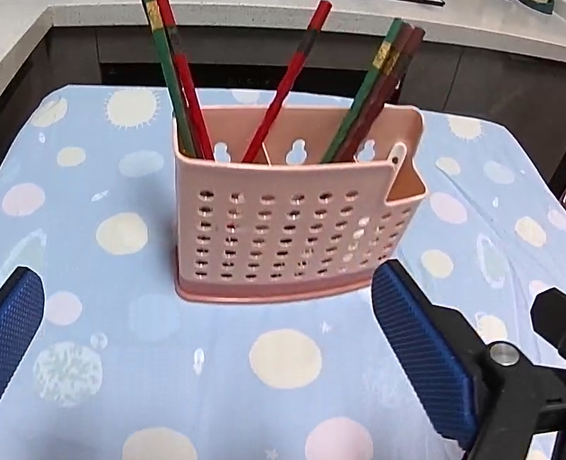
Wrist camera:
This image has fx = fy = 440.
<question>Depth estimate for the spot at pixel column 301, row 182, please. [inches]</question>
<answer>Approximately 10.2 inches.</answer>
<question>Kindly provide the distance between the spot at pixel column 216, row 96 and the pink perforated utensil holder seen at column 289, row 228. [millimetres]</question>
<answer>Somewhere around 270 millimetres.</answer>
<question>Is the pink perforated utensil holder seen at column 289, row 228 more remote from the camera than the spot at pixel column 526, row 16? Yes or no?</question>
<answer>no</answer>
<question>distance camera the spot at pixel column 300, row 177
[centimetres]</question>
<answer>About 25.6 centimetres.</answer>
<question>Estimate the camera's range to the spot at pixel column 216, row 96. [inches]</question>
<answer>Close to 19.6 inches.</answer>
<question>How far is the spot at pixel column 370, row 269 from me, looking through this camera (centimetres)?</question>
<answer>Its depth is about 37.0 centimetres.</answer>
